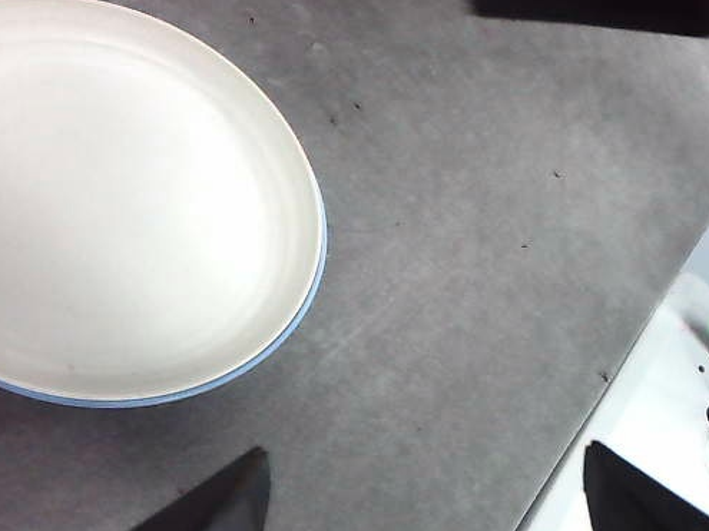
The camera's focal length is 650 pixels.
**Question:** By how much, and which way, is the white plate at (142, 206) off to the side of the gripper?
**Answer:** left by 13.8cm

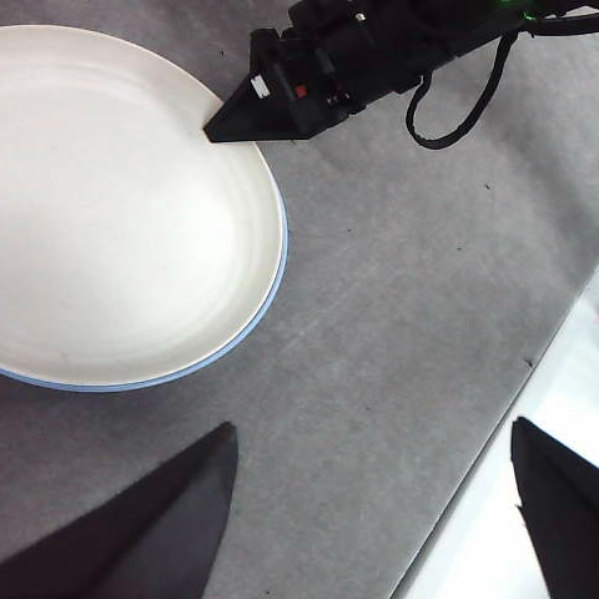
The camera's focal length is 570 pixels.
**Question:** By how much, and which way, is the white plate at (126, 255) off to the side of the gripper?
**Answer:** left by 13.7cm

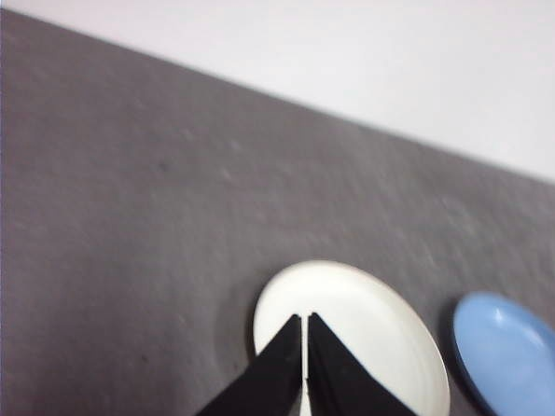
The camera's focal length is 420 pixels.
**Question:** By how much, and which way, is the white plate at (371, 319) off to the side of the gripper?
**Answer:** right by 7.0cm

